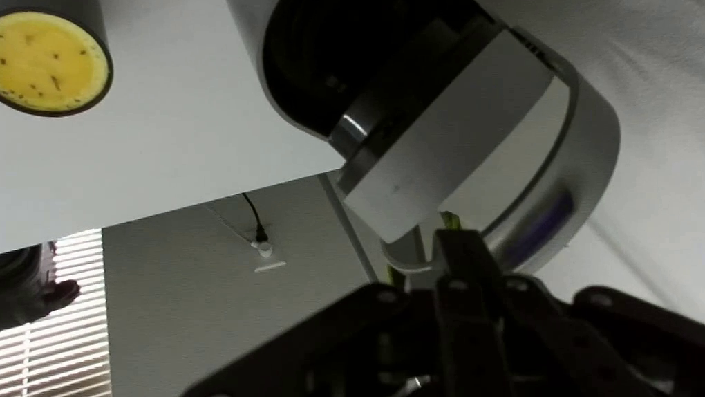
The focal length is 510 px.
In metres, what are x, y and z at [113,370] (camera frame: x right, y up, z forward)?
(-0.462, -0.333, 0.993)

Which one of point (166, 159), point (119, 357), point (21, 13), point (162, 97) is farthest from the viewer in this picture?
point (119, 357)

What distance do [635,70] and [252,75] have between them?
1.476 ft

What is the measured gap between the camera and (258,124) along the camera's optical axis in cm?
62.3

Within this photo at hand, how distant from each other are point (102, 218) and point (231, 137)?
193 millimetres

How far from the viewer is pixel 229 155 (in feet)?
2.107

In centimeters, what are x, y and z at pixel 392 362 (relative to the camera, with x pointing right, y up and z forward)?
(1.0, -4.0, 12.2)

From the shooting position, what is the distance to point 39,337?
1057 mm

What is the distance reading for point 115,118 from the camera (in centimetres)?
55.5

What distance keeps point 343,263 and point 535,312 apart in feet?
3.311

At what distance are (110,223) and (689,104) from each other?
696 mm

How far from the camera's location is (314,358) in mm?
97

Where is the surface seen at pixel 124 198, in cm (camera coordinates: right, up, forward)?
(-27.9, -0.1, 63.4)

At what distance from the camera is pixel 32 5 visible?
367 millimetres

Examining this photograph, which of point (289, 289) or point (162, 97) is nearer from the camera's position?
point (162, 97)

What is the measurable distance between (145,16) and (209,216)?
0.720 meters

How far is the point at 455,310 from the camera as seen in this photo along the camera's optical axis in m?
0.112

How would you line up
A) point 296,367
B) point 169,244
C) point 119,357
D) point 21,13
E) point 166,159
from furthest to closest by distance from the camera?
point 169,244
point 119,357
point 166,159
point 21,13
point 296,367

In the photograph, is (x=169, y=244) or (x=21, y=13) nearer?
(x=21, y=13)

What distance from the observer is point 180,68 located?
0.541 m

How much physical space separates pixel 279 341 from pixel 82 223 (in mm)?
622

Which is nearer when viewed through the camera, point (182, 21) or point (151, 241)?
point (182, 21)

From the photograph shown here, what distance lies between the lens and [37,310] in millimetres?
1046
